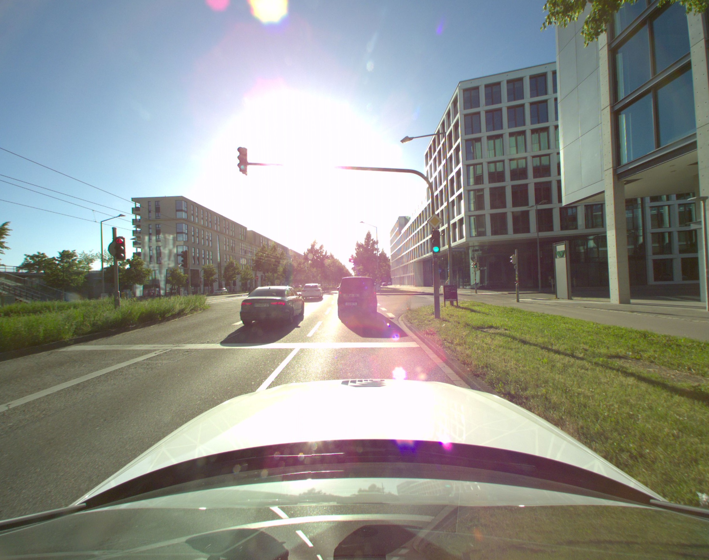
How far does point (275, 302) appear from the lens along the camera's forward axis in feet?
28.6

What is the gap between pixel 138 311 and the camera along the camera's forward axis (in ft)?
31.4

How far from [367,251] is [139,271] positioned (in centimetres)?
3607

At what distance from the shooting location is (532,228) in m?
33.6

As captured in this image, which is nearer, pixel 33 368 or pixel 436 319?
pixel 33 368

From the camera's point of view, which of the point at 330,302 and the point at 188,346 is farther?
the point at 330,302

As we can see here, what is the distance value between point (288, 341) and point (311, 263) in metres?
49.3

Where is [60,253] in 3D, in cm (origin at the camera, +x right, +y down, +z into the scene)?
(-3210, -264, 2846)

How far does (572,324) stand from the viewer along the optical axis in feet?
30.2

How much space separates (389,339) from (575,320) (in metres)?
7.71

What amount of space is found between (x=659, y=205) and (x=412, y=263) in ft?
150

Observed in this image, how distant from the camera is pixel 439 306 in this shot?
13.8 metres

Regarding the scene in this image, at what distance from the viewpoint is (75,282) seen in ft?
93.7

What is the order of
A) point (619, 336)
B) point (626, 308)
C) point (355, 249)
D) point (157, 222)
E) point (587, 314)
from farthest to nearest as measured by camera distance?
point (157, 222)
point (355, 249)
point (626, 308)
point (587, 314)
point (619, 336)

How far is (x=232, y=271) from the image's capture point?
64.5m

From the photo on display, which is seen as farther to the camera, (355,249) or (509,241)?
(355,249)

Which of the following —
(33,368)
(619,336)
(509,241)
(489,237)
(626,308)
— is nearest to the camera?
(33,368)

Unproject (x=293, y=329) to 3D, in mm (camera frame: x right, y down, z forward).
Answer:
(-2160, 1649, 8625)

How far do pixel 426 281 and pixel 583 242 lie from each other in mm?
35948

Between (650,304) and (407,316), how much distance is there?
12742 mm

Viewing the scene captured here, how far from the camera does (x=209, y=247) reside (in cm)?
7997

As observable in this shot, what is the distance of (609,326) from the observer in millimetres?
8459

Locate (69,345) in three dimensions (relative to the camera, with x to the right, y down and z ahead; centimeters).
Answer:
(-747, 170, 684)
